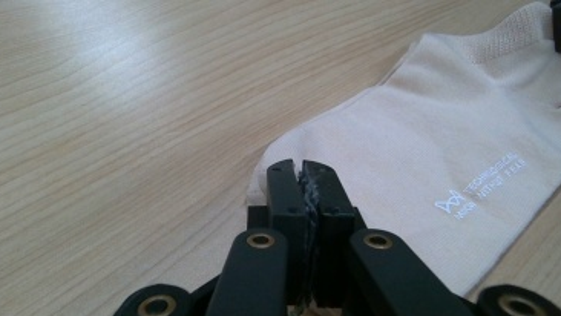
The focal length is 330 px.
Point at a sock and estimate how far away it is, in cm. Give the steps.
Position in the image: (437, 154)
Endpoints: (377, 86), (529, 219)
Apparent size = sqrt((529 - 377)**2 + (219 - 86)**2) = 202 px
Actual size ~ 8.8 cm
Depth = focal length * actual size / apparent size = 330 * 8.8 / 202 = 14.4 cm
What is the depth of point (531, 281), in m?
0.121
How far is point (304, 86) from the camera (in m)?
0.167
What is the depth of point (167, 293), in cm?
6.1
